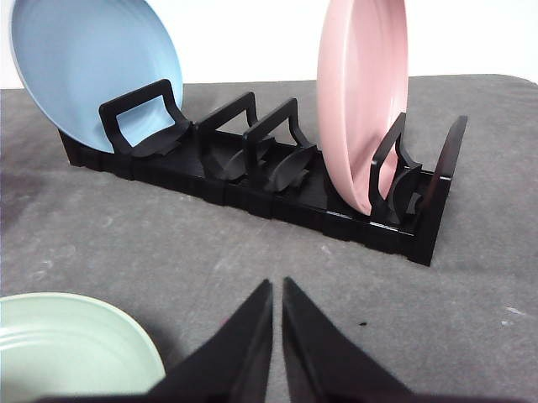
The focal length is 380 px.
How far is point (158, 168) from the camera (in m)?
0.39
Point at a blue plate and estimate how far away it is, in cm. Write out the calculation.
Position in the image: (85, 52)
Edges: (20, 76), (181, 76)
Apparent size = 181 - 20 = 161 px
Physical size ≈ 18.7 cm
Depth = focal length · physical size / apparent size = 380 · 18.7 / 161 = 44.1 cm
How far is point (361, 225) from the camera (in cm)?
30.7
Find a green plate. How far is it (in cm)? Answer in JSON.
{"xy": [68, 344], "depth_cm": 23.1}
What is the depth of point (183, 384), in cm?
6.9
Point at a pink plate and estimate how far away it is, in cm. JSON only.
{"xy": [363, 48], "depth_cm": 32.6}
